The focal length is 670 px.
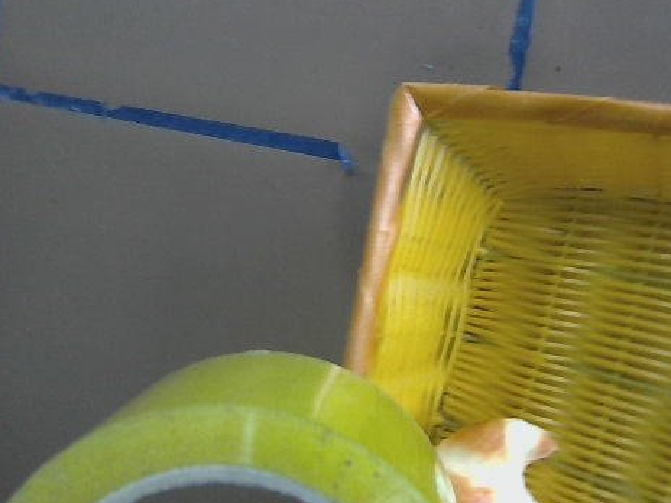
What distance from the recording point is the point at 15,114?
0.501 m

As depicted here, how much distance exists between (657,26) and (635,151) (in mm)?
80

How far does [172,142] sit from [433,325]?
0.215 metres

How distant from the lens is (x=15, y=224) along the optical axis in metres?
0.500

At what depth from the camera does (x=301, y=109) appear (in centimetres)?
38.7

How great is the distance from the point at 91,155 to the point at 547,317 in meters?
0.321

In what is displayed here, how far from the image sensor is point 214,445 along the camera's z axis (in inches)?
4.29

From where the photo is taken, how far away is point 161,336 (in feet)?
1.426

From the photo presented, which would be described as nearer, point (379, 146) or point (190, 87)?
point (379, 146)

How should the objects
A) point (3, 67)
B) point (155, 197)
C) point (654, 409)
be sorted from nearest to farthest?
point (654, 409) < point (155, 197) < point (3, 67)

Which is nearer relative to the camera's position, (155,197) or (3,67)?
(155,197)

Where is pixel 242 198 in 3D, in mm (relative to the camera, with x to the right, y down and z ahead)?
(-56, -32, 406)

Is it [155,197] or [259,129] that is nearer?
[259,129]

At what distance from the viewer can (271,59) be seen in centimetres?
39.7

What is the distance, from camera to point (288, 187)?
1.282ft

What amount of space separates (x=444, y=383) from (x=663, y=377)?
102mm

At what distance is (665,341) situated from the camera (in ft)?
0.934

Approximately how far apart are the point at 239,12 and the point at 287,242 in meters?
0.142

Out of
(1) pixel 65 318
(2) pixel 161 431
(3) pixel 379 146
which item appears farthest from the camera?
(1) pixel 65 318

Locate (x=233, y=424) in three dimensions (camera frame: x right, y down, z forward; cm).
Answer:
(-1.6, 2.8, 10.9)

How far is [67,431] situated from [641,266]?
0.388 metres

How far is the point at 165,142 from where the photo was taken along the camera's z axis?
0.435 metres

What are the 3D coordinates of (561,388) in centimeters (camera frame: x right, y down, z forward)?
(10.6, 6.4, 30.7)
